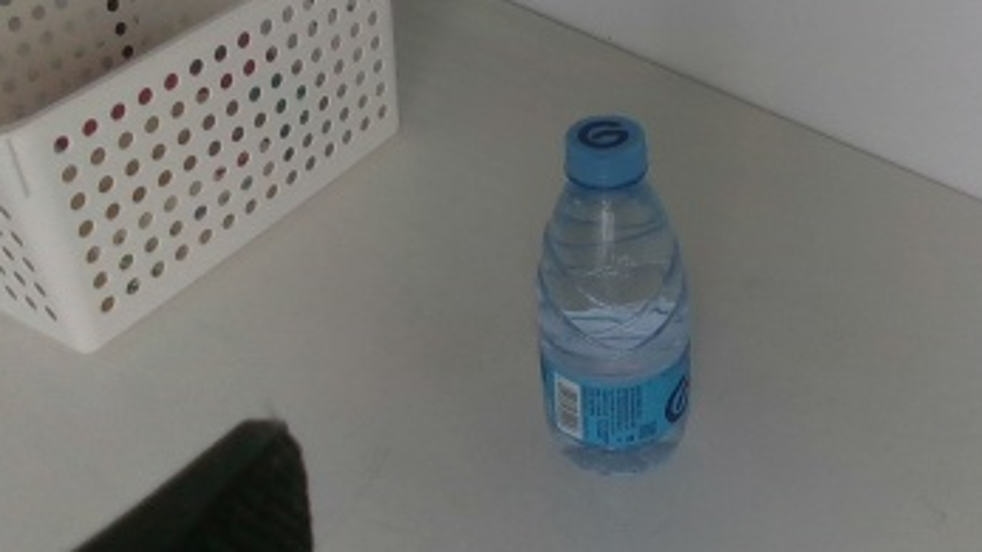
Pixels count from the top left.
Measured lengthwise in real life, which is shorter, the bottle or the blue cap at x=604, y=140? the blue cap
So if the blue cap at x=604, y=140 were to go to where the bottle at x=609, y=264 is, what's that move in the camera's left/right, up/down and forward/back? Measure in meters. 0.002 meters right / 0.049 meters down / 0.011 meters back
